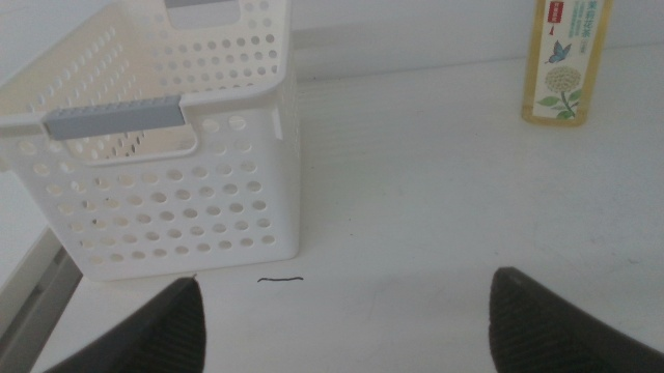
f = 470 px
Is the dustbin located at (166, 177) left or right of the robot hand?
Left
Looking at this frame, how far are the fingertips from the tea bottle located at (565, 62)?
375 millimeters
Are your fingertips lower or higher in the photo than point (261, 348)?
Higher
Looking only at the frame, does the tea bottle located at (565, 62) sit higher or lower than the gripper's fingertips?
Higher
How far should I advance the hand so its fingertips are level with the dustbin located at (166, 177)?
159 millimeters
